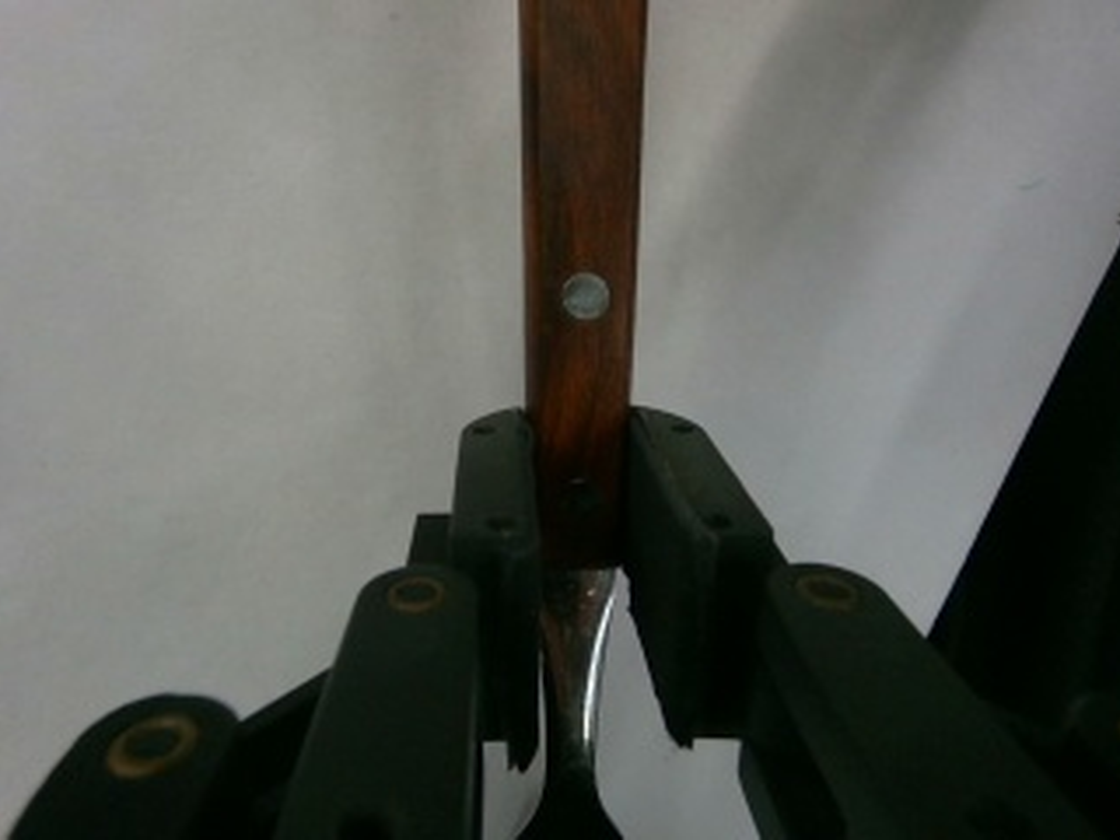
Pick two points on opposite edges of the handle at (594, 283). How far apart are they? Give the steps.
Actual span ≈ 1.2 cm
Opposite edges: (526, 283), (635, 283)
Span in pixels = 635 - 526 = 109 px
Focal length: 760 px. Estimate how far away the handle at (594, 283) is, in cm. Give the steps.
Depth = focal length · actual span / span in pixels = 760 · 1.2 / 109 = 8.4 cm
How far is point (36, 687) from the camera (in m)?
0.117
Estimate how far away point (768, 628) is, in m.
0.067
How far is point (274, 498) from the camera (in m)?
0.124
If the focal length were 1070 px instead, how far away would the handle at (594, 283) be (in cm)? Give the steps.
Depth = focal length · actual span / span in pixels = 1070 · 1.2 / 109 = 11.8 cm
